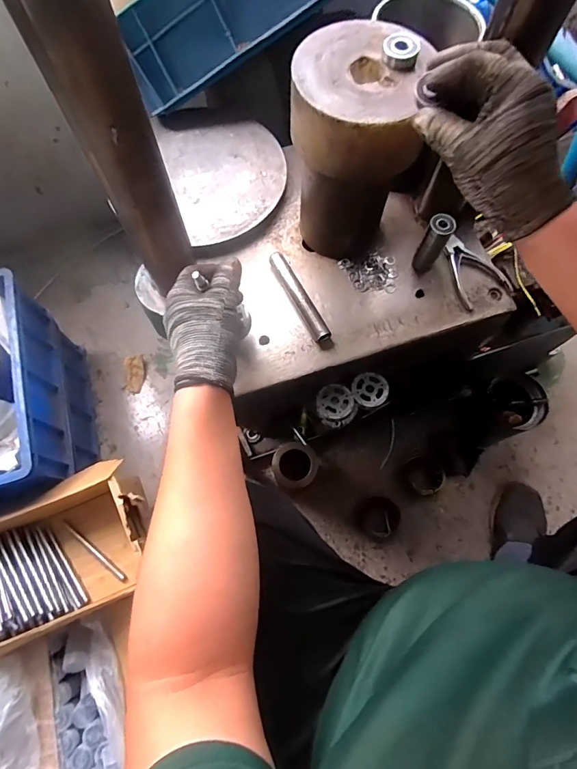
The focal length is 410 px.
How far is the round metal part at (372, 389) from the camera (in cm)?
58.3
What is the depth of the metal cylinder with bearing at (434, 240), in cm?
54.6
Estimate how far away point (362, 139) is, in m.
0.43
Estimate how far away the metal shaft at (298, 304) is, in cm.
55.2
